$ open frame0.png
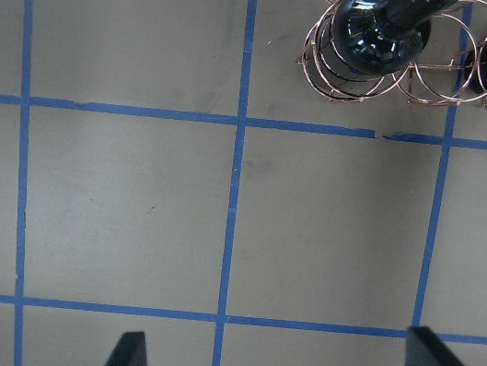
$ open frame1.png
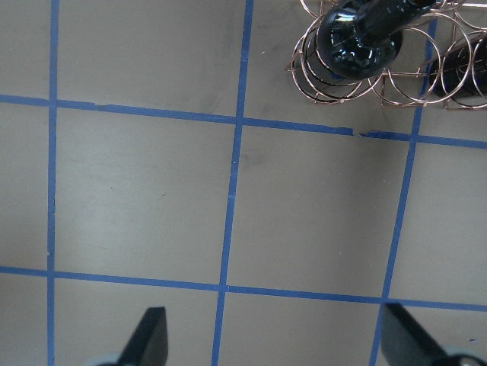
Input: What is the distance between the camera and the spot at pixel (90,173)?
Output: 47.7 centimeters
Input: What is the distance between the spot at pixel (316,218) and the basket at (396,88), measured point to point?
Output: 19.8 centimeters
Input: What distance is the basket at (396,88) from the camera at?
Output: 43.9 centimeters
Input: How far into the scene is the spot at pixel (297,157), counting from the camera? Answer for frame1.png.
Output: 47.8 centimeters
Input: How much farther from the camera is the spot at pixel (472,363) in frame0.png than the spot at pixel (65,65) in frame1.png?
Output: 7.9 centimeters
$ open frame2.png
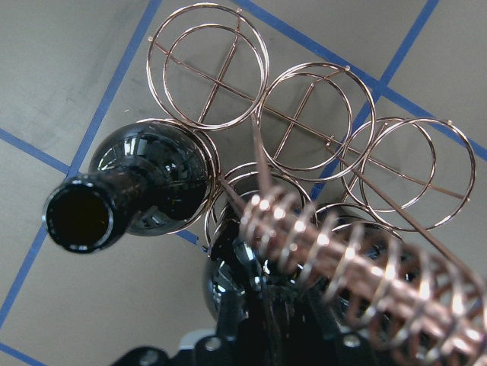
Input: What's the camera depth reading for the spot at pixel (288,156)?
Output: 37.2 centimeters
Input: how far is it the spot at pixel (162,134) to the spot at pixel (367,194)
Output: 24.9 centimeters
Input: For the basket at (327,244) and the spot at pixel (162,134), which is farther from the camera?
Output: The spot at pixel (162,134)
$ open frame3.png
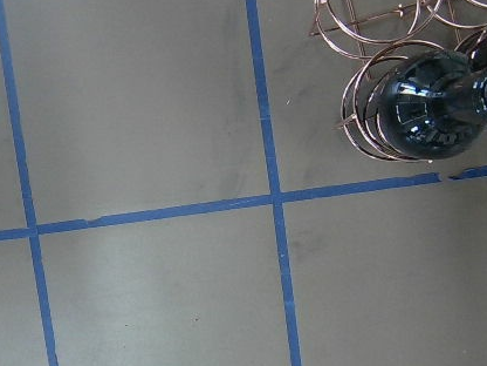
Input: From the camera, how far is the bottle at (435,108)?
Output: 34.5 centimeters
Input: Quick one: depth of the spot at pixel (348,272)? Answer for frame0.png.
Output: 51.2 centimeters
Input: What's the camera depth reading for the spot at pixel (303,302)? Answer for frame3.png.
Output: 52.7 centimeters
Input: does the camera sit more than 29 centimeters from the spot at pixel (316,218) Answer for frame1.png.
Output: Yep
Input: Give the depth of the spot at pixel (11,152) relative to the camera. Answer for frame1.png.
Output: 47.0 centimeters
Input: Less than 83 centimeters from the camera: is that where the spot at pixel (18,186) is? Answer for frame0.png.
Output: Yep
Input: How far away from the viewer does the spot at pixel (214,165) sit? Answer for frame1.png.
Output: 47.7 centimeters
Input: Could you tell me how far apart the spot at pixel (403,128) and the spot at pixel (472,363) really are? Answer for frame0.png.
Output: 31.0 centimeters
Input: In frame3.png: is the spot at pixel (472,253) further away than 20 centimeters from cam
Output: Yep
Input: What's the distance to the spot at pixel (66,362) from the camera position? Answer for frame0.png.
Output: 53.1 centimeters
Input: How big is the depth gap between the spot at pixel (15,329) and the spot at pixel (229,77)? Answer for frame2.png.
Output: 5.8 centimeters
